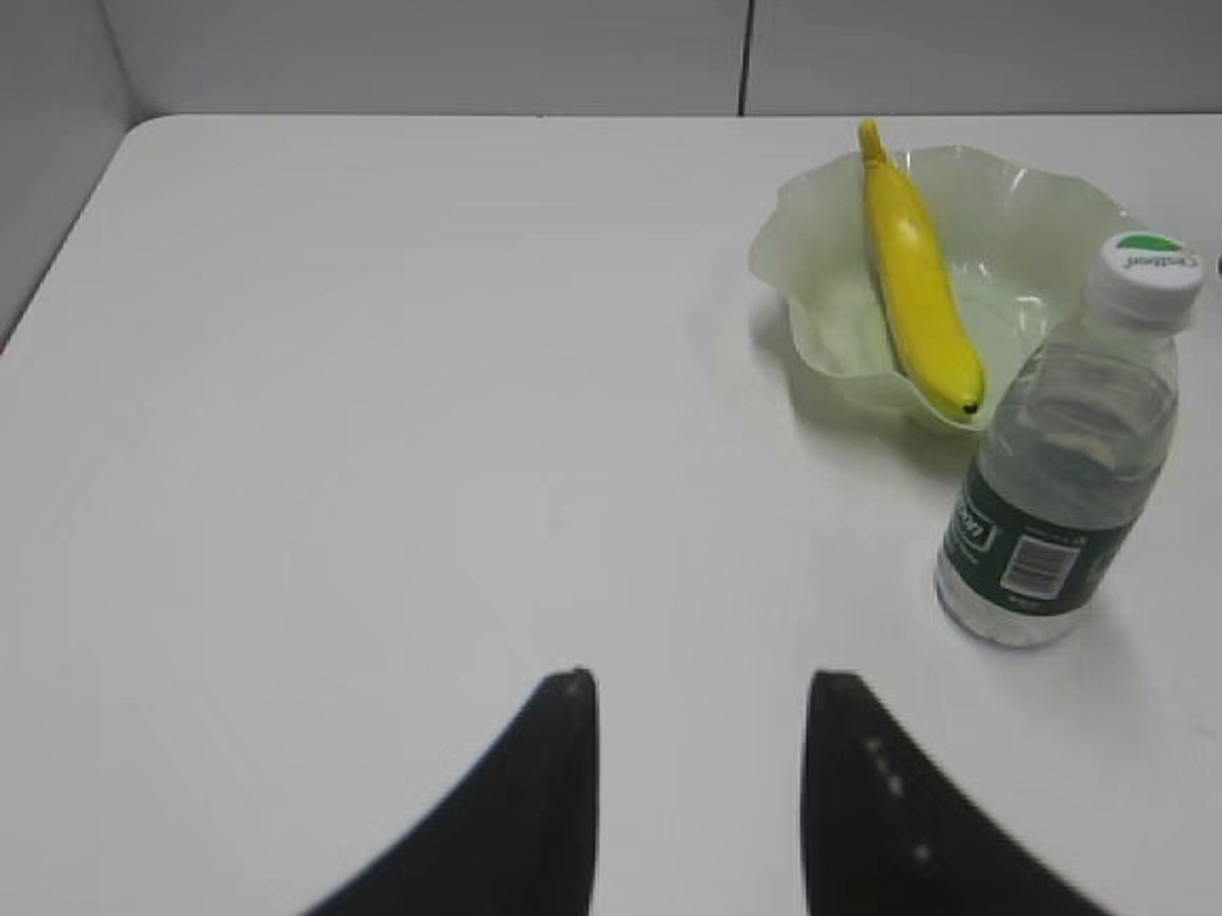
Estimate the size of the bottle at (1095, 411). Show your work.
Real size: about 16.4 cm
Edge pixels: (972, 632), (1187, 249)
Size in the image = sqrt((1187 - 972)^2 + (632 - 249)^2) = 439 px
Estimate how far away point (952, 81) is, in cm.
70.0
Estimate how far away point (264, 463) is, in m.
0.470
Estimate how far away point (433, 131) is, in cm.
67.2
